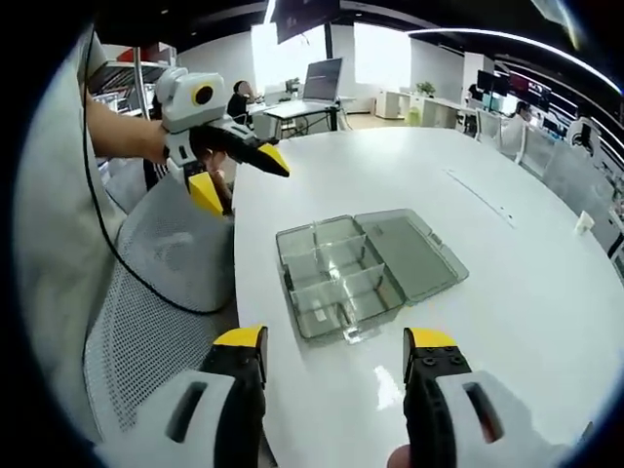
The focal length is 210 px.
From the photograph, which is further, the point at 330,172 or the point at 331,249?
the point at 330,172

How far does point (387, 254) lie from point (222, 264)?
0.271 m

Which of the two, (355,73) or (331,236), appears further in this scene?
(355,73)

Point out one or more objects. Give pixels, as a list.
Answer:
- small cup (584, 222)
- clear grey compartment box (361, 268)
- white table (507, 323)
- grey mesh chair (146, 323)

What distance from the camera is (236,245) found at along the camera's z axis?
0.344 metres

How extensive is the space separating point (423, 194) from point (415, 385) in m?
0.438

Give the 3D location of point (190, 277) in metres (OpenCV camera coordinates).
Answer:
(-0.193, 0.057, 0.247)

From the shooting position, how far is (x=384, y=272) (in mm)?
238

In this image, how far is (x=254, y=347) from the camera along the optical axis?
0.080 m

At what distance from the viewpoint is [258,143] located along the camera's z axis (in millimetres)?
212

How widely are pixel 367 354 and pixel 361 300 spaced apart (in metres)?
0.072

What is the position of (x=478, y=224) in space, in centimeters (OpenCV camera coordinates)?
(31.5, -2.7, 34.3)

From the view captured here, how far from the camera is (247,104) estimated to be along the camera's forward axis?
2825 millimetres

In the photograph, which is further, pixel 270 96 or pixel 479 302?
pixel 270 96

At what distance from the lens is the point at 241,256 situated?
32.3 centimetres

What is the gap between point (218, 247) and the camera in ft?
1.103

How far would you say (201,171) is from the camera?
157 mm

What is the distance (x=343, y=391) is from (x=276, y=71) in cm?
432.3
